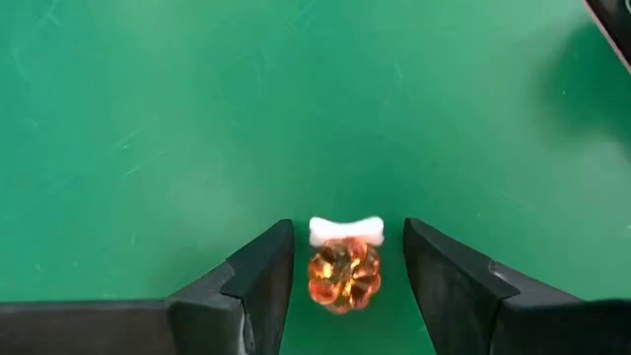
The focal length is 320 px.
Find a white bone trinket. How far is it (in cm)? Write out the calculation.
Location: (345, 229)
Opposite edges: (310, 232), (383, 231)
Span in pixels = √((383 − 310)² + (232 − 231)²) = 73 px
Real span ≈ 2.3 cm
Distance from the camera = focal length × real span / span in pixels = 320 × 2.3 / 73 = 10.1 cm
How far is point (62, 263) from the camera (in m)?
0.106
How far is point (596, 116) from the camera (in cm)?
11.0
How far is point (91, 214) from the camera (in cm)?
10.9
